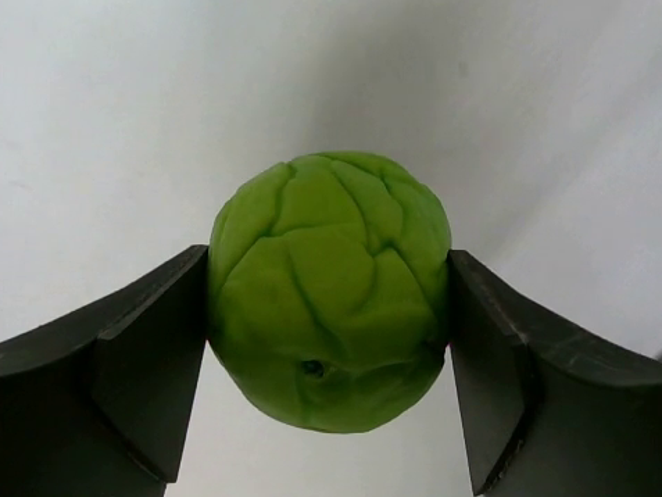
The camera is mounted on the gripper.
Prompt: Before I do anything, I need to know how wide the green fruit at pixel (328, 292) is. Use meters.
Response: Approx. 0.055 m.

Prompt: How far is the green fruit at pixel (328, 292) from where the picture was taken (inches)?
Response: Approx. 4.5 in.

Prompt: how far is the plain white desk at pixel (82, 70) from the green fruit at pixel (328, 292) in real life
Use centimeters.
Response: Approx. 16.1 cm.

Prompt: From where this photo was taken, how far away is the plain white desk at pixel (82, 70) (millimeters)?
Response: Approx. 216 mm.

